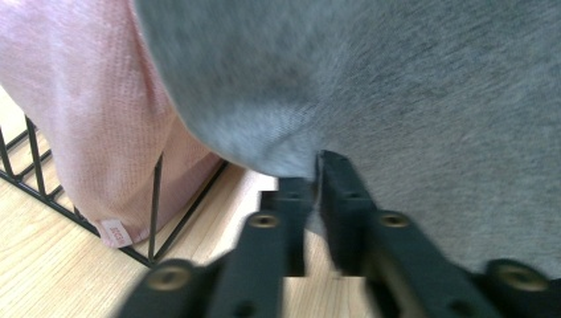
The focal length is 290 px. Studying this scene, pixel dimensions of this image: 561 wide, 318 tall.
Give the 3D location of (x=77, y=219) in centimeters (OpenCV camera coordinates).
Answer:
(-14.6, 4.3, 20.4)

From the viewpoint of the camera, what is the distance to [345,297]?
199 millimetres

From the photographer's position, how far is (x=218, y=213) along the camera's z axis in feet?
0.725

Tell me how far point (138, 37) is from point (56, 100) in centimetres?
4.8

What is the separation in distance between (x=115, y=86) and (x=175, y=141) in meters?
0.067

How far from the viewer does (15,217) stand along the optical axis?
203mm

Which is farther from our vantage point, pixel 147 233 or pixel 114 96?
pixel 147 233

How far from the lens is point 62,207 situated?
20.7 cm

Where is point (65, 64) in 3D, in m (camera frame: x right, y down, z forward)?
(-0.072, -0.032, 0.095)

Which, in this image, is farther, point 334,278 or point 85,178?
point 334,278

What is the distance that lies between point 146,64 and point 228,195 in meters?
0.150

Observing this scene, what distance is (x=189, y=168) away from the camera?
20.1 cm

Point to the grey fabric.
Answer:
(397, 100)

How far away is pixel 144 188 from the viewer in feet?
0.508

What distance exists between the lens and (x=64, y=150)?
0.120 metres

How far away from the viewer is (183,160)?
7.18 inches

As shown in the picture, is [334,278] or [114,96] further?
[334,278]
